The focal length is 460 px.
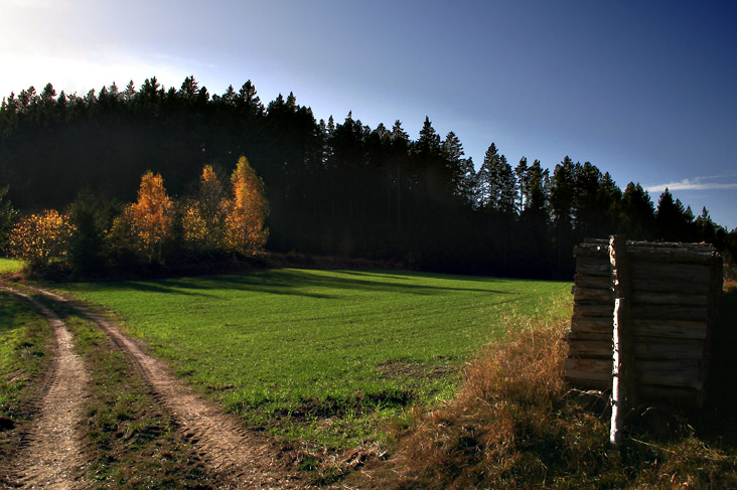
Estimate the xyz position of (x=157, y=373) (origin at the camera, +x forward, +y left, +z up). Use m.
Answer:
(14.22, 6.50, -3.98)

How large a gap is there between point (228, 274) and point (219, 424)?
51.1 meters

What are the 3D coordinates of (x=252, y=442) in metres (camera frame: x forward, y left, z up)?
(8.40, 2.11, -3.59)

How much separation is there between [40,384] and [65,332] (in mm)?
10582

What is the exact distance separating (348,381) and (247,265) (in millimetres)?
53277

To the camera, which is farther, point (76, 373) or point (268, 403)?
point (76, 373)

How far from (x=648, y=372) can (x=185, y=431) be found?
8.30m

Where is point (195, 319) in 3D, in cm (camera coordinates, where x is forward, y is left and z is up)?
(2735, 1023, -442)

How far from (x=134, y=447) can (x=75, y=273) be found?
47884 mm

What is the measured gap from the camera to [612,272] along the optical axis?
7.39 meters

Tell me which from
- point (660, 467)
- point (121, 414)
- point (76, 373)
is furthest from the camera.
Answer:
point (76, 373)

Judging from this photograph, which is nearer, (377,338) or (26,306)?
(377,338)

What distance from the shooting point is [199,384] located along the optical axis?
42.0 ft

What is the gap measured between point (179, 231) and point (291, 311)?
35.6 metres

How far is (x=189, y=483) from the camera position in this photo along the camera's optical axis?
6.79m

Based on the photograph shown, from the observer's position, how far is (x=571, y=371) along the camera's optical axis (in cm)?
761

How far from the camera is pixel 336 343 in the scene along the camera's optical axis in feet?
64.4

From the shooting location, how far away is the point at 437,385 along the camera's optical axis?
1168cm

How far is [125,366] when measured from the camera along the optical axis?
49.0 ft

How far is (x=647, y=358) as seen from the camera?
7.16m

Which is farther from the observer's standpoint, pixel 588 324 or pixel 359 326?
pixel 359 326

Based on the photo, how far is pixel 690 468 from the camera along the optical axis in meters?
5.77

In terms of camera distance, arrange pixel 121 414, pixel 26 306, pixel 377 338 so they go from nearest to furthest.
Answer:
pixel 121 414 < pixel 377 338 < pixel 26 306
